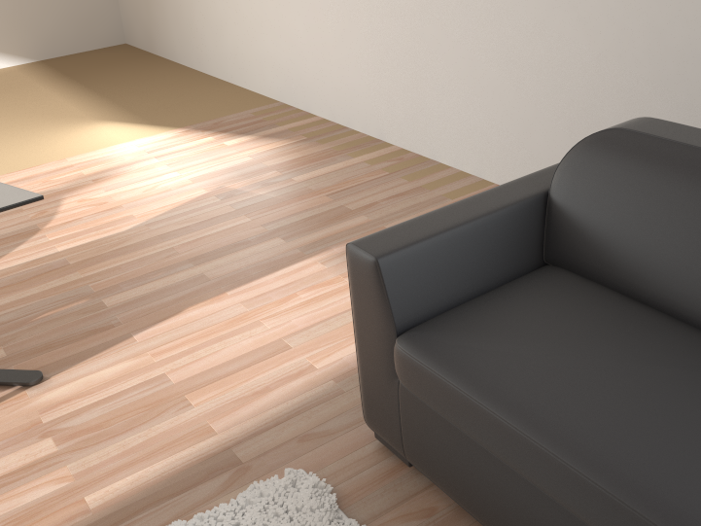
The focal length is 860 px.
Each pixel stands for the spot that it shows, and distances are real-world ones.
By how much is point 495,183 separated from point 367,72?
45.2 inches

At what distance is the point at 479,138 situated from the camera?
4269 millimetres

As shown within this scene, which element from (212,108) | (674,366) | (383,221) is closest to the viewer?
(674,366)

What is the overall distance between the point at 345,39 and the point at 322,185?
1.07 metres

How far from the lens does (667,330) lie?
213cm

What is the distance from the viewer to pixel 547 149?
3.89 meters

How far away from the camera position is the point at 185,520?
7.85 ft

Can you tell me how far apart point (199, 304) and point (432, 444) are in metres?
1.46

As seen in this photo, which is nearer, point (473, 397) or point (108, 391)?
point (473, 397)

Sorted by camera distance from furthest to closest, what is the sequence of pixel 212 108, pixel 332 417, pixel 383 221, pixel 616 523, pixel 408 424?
pixel 212 108, pixel 383 221, pixel 332 417, pixel 408 424, pixel 616 523

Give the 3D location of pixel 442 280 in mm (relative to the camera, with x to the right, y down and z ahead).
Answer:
(250, 45, 2349)

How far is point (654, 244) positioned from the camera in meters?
2.21

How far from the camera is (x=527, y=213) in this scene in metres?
2.49

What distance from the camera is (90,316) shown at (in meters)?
3.47

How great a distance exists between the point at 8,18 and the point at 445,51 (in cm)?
519

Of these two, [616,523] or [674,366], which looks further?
[674,366]

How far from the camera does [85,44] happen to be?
820 cm

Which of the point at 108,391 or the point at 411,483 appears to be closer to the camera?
the point at 411,483

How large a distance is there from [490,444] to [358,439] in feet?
2.34

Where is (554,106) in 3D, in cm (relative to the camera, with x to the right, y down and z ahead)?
(91, -69, 375)

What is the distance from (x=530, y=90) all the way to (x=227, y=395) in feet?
6.43

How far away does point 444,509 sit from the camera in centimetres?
237

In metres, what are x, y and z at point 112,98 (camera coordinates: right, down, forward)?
(-1.83, -1.26, 6.49)
